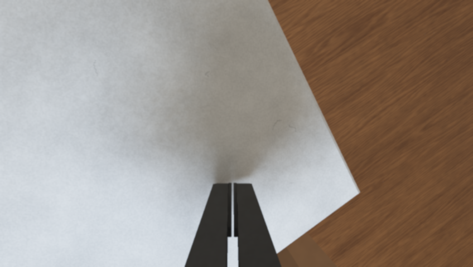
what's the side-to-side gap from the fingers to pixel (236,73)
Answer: Right 0.2 centimeters.
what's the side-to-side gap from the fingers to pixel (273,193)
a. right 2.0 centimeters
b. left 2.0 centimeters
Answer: a.
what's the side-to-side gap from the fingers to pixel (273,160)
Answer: Right 2.0 centimeters.
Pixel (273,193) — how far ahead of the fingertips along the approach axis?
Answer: 0.8 centimeters.
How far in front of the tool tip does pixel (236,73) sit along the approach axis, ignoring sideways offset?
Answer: 1.7 centimeters.
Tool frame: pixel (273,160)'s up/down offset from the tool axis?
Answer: Up 0.7 centimeters.
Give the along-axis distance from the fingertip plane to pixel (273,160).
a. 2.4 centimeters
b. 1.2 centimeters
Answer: b.
